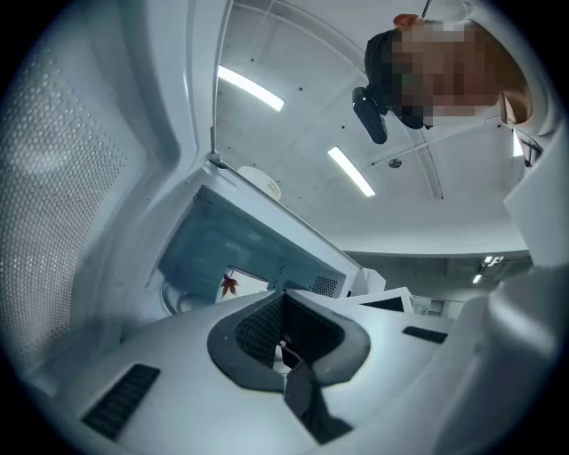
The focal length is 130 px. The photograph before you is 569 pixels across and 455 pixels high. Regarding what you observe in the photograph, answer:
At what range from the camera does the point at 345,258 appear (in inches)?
9.33

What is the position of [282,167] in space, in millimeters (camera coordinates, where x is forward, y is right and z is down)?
(4048, -48, -1883)

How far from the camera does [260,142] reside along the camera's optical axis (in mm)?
3484

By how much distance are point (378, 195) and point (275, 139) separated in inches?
122.37

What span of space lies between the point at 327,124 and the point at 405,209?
279.8 centimetres

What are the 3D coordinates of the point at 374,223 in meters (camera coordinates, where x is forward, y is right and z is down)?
(3.224, 2.456, -0.087)

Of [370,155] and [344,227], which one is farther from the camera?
[344,227]

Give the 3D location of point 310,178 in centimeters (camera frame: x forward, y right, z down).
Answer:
(390.8, 81.9, -148.1)

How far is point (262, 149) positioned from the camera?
3707mm

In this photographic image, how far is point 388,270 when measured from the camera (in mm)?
3958

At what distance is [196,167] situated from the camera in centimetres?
10.4

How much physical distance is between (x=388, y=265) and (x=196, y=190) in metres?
5.618

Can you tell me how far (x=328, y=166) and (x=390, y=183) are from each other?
1591mm

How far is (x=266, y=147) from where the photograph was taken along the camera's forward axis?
141.00 inches

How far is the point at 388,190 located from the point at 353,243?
1701mm

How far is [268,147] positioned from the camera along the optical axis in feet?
11.615

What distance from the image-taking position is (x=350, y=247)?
358.1 centimetres

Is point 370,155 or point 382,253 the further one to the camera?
point 382,253

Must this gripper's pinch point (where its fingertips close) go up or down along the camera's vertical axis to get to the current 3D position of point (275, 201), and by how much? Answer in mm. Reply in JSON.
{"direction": "up", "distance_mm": 85}

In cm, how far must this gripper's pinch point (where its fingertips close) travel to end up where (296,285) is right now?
24.8

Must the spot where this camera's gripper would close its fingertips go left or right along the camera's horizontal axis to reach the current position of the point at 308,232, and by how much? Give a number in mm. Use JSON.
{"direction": "right", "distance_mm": 29}

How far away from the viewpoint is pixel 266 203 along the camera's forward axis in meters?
0.162

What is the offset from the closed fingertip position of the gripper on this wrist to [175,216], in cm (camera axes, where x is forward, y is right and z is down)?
(0.1, -11.4, -6.4)

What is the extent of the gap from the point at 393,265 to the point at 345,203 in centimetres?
281.9

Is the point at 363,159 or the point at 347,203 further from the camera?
the point at 347,203

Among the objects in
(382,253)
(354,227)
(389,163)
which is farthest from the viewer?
(354,227)

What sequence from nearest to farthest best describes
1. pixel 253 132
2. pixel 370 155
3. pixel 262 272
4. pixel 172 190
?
pixel 172 190
pixel 262 272
pixel 370 155
pixel 253 132
